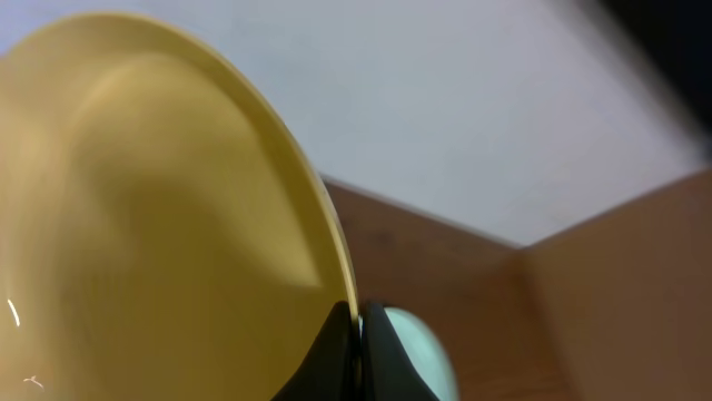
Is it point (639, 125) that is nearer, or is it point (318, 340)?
point (318, 340)

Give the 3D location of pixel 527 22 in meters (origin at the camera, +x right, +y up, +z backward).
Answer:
(0.184, 0.185, -0.375)

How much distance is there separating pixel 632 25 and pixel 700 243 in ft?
1.487

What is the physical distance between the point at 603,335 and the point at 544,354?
11.7cm

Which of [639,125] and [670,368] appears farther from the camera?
[670,368]

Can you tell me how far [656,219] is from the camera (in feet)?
2.185

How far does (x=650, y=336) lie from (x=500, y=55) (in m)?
0.598

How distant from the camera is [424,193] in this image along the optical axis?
62.4 cm

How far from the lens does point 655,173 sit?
639 millimetres

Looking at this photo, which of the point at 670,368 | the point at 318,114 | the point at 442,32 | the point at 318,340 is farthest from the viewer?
the point at 670,368

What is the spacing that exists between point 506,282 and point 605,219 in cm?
23.5

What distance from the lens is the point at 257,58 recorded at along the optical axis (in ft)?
1.219

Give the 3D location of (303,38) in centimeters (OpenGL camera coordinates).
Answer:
(-4.9, 16.0, -35.9)

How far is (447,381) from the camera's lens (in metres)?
0.504

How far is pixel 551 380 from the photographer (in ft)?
2.202

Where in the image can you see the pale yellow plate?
[146, 212]

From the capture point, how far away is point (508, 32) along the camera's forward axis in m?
0.382

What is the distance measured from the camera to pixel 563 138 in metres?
0.537
